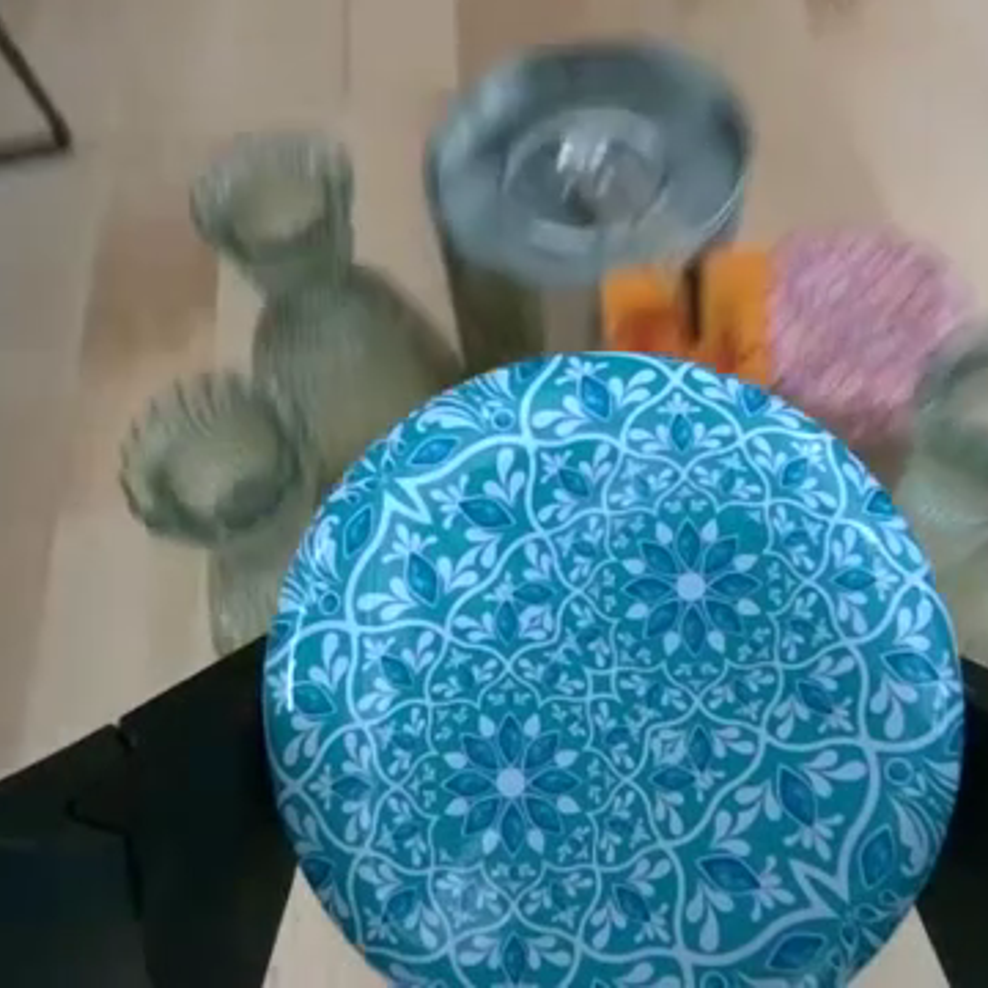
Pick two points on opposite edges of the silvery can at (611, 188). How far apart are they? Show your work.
True size ≈ 7.1 cm
Edge pixels: (438, 227), (743, 160)
Apparent size = √((743 − 438)² + (227 − 160)²) = 312 px
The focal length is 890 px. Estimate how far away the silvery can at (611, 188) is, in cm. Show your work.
Depth = focal length × true size / apparent size = 890 × 7.1 / 312 = 20.3 cm
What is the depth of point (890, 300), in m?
0.243
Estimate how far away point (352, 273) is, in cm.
23.4
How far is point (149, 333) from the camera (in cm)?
31.3
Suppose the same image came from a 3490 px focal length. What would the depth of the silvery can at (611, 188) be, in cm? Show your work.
Depth = focal length × true size / apparent size = 3490 × 7.1 / 312 = 79.4 cm
